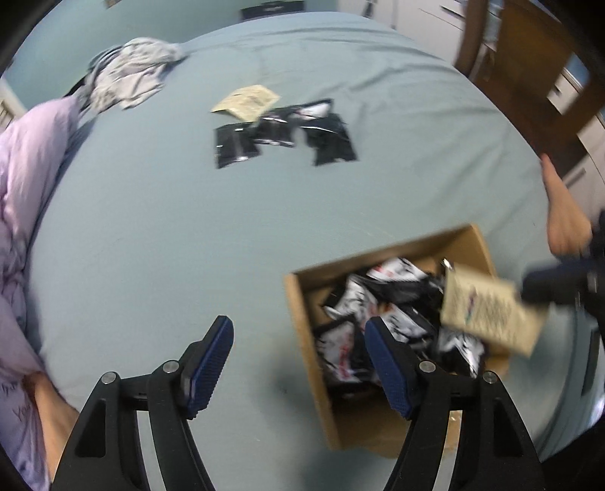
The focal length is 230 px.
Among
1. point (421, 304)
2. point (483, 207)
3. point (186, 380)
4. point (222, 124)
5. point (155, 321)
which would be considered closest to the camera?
point (186, 380)

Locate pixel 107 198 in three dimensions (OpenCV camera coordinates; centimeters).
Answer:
(-30.1, -9.2, 26.7)

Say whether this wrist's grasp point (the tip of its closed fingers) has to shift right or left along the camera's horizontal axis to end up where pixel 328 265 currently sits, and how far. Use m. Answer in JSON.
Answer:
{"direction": "right", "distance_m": 0.019}

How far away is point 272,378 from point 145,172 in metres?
0.32

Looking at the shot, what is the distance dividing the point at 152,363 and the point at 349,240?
0.823ft

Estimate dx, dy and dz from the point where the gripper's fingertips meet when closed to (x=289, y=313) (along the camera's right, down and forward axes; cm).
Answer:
(-0.9, 1.8, 8.4)

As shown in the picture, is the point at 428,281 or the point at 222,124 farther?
the point at 222,124

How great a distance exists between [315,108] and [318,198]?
0.13 meters

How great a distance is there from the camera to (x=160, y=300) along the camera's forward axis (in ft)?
0.72

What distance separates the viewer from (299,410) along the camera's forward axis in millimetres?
186

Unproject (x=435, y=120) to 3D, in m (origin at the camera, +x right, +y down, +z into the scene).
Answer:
(0.224, -0.225, 0.291)

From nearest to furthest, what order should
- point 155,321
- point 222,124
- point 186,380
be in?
point 186,380, point 155,321, point 222,124

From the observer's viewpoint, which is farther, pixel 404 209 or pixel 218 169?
pixel 218 169

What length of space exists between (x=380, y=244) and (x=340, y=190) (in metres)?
0.07

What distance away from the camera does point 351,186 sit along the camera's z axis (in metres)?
0.25

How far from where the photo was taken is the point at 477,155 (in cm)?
26.9

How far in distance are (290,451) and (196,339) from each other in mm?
148

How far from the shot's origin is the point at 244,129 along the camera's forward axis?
0.26 metres

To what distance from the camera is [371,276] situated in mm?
187

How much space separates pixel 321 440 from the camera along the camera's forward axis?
17.5 centimetres

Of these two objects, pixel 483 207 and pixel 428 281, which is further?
pixel 483 207

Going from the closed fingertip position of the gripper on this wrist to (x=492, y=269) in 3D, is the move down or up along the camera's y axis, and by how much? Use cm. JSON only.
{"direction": "up", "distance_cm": 2.4}

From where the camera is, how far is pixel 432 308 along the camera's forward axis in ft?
0.55

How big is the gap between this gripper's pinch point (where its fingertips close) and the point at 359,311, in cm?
7.1

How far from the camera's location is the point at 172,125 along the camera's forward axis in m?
0.30

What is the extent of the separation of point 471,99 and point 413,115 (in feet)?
0.76

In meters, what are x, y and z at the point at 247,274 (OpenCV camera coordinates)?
(-0.052, 0.018, 0.226)
